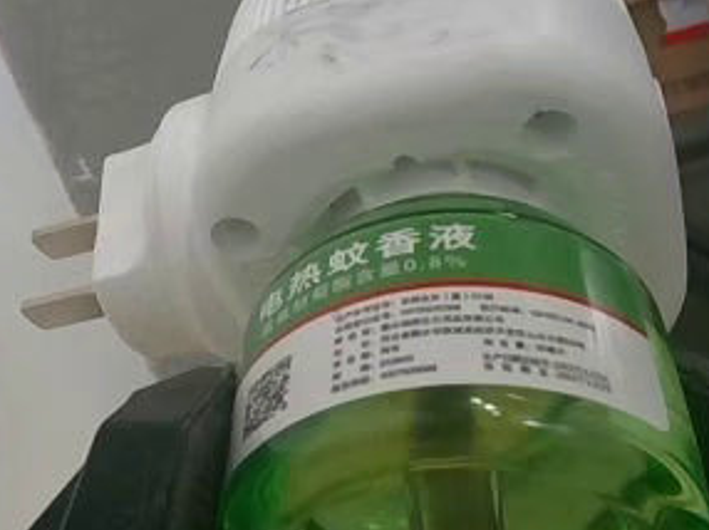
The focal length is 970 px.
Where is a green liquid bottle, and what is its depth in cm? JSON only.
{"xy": [464, 486], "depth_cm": 7.3}
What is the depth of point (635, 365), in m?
0.077
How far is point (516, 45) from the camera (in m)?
0.089
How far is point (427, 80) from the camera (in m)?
0.090
